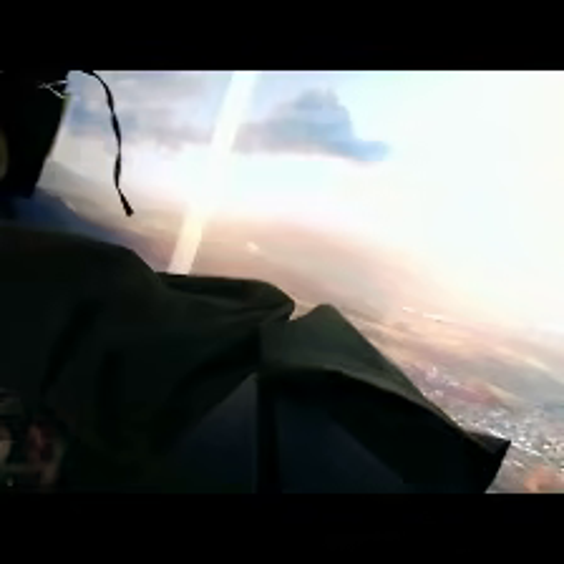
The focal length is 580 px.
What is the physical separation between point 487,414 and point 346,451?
1.079ft

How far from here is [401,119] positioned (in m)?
0.481

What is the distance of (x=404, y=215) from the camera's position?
465mm

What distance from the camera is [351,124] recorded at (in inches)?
19.99

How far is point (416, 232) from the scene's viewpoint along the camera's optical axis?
1.496ft

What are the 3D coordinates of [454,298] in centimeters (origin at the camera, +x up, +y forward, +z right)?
(1.1, 43.1, 15.6)

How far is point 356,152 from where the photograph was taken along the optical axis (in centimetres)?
50.0

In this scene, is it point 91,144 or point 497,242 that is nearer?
point 497,242

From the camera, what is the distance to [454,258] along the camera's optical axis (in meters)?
0.436

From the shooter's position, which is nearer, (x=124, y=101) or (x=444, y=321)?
(x=444, y=321)

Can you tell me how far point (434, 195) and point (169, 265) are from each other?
0.919ft

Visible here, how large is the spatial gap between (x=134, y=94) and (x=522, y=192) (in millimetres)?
466

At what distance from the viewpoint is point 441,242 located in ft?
1.454

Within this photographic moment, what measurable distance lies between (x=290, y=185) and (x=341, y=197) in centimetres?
5.6

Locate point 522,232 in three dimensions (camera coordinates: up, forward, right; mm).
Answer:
(57, 411, 197)

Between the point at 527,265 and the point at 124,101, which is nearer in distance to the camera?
the point at 527,265

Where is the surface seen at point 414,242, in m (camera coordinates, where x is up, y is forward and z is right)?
(0.055, 0.456, 0.133)

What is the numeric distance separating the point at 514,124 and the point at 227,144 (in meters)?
0.272

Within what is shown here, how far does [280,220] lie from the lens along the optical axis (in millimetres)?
535

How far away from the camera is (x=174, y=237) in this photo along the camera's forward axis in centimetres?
61.3

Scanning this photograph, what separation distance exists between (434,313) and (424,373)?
4.6 centimetres
